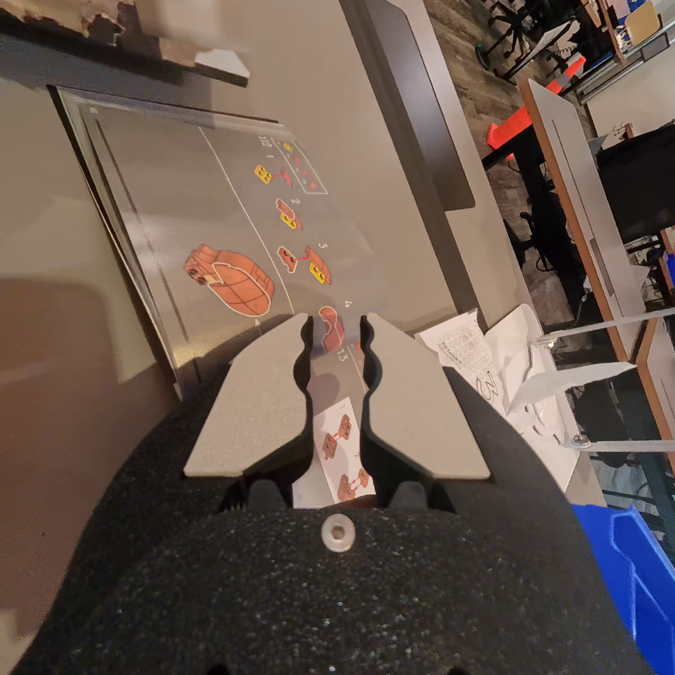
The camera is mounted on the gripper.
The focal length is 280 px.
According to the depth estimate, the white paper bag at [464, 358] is 24.8 centimeters from the camera.
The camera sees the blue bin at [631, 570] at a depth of 16.4 centimeters.
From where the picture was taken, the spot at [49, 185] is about 12.8 centimeters away.
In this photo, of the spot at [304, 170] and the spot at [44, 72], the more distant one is the spot at [304, 170].
